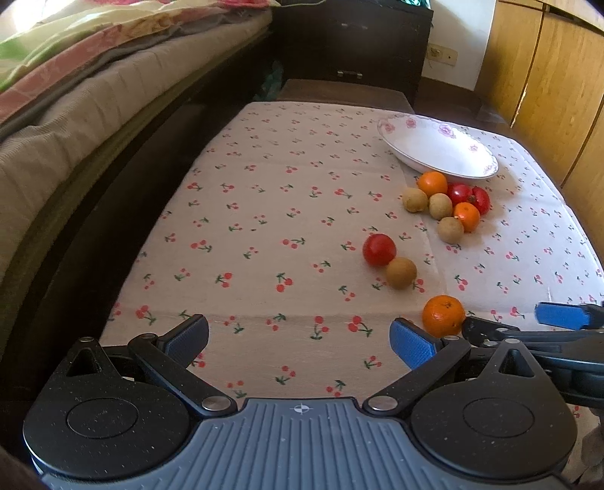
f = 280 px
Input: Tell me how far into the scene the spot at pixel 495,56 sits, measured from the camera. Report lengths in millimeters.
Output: 853 mm
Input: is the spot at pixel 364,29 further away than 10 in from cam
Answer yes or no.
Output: Yes
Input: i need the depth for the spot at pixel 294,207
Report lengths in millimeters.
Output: 277 mm
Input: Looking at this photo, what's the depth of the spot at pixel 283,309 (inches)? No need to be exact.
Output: 8 in
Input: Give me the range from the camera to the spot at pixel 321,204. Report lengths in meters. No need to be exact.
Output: 0.28 m
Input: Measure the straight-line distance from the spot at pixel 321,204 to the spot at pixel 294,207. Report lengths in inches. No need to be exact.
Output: 1 in
